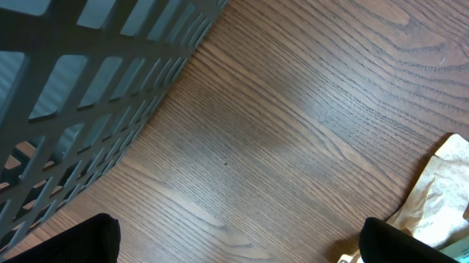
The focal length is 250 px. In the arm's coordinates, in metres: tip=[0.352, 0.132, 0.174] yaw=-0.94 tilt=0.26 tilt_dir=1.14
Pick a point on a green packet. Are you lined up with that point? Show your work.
Green packet: at (464, 251)
Spot straight below the gripper: (258, 133)
Gap right in the image: about 0.184 m
Gap up in the image: about -0.086 m
Image right, in the arm's axes = (cos(yaw), sin(yaw)) = (cos(-0.94), sin(-0.94)) = (0.590, -0.808)
Image up, in the arm's axes = (-sin(yaw), cos(yaw)) = (0.808, 0.590)
Move = gap right * image right + gap up * image up = 0.184 * (0.590, -0.808) + (-0.086) * (0.808, 0.590) = (0.039, -0.199) m
New position = tip + move = (0.352, 0.132) + (0.039, -0.199) = (0.391, -0.067) m
Distance to move = sqrt(0.039^2 + (-0.199)^2) = 0.203 m
Lined up (within 0.02 m)? 0.203 >= 0.02, so no
